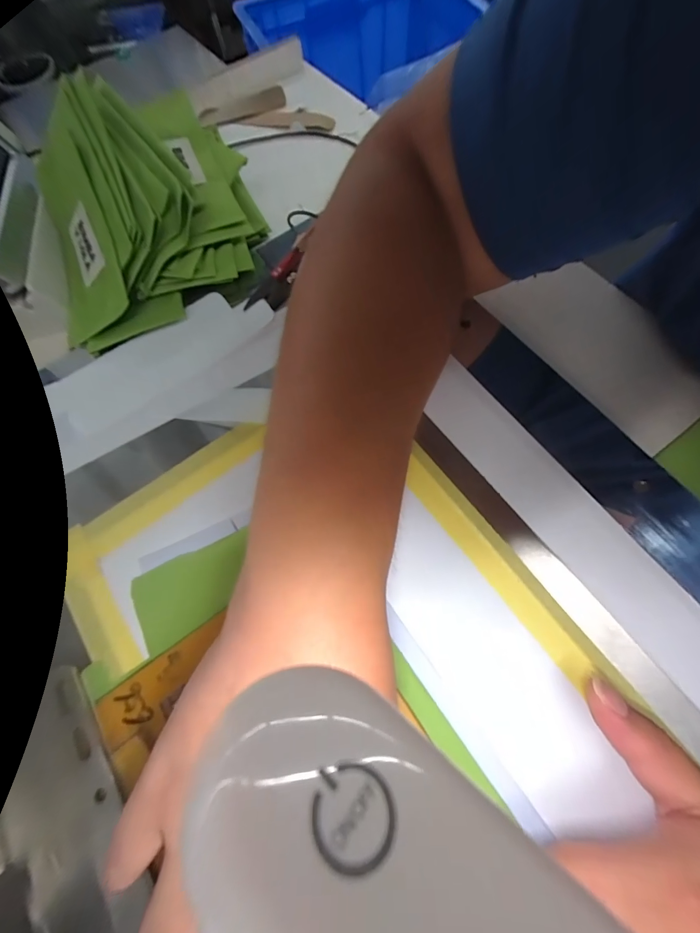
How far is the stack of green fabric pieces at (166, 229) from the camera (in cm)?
26.9
